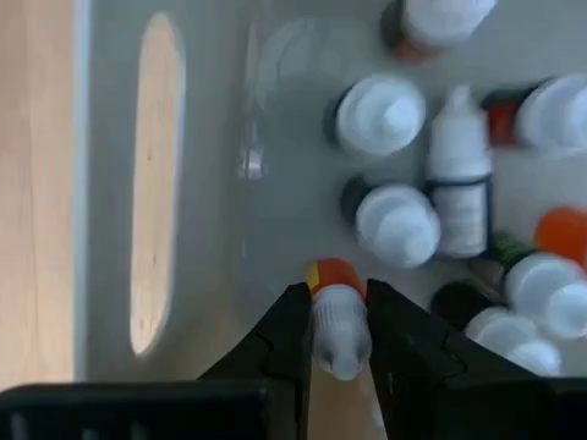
<question>What is the distance between the camera and the surface at (51, 139)?</question>
<answer>Its depth is about 12.6 cm.</answer>
<question>What is the distance between the camera and the surface at (465, 91)?</question>
<answer>Its depth is about 11.4 cm.</answer>
<question>What is the distance between the camera and the white cap at (339, 320)?</question>
<answer>Its depth is about 8.6 cm.</answer>
<question>What is the distance between the camera and the surface at (335, 160)?</question>
<answer>Its depth is about 12.2 cm.</answer>
<question>What is the distance between the camera and the surface at (49, 267)?</question>
<answer>Its depth is about 13.5 cm.</answer>
<question>What is the distance between the camera and the surface at (285, 181)?</question>
<answer>Its depth is about 12.3 cm.</answer>
